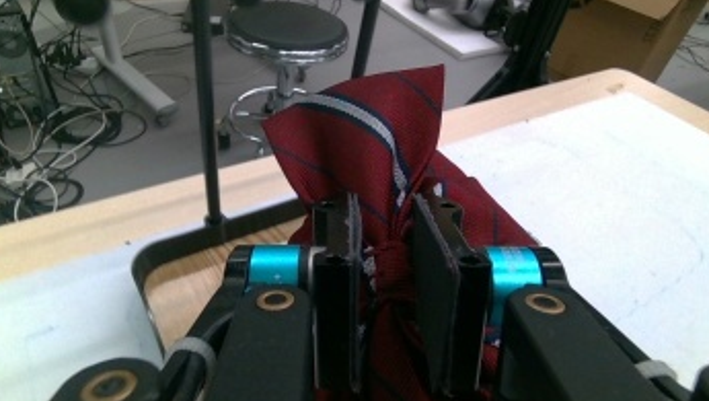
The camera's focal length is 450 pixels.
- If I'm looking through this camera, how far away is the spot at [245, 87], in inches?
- 67.3 inches
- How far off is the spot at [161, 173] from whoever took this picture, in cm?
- 129.3 centimetres
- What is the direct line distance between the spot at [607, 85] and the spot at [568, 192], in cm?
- 31.1 centimetres
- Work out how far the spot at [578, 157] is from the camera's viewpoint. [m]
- 0.446 metres
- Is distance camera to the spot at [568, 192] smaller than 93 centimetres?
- Yes
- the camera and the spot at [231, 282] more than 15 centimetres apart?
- No
